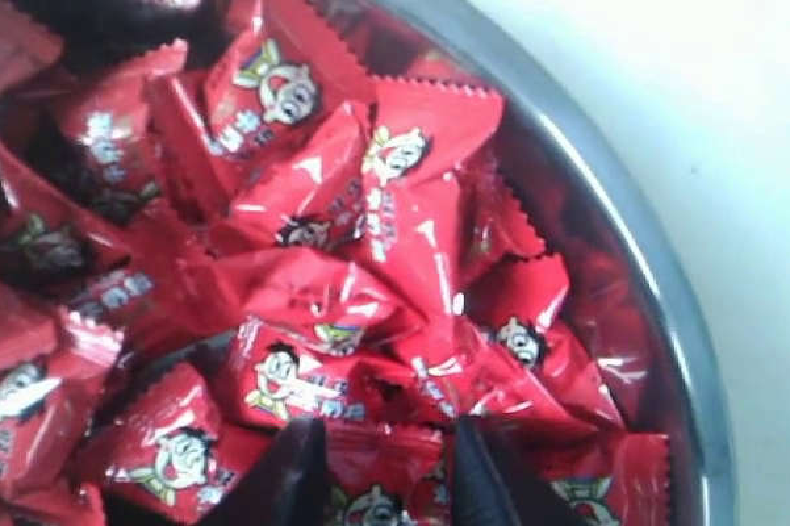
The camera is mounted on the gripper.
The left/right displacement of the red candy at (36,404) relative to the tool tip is 6.0 cm to the left.
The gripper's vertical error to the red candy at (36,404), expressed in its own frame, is 1.5 cm up.
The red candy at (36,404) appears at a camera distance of 11.1 cm.
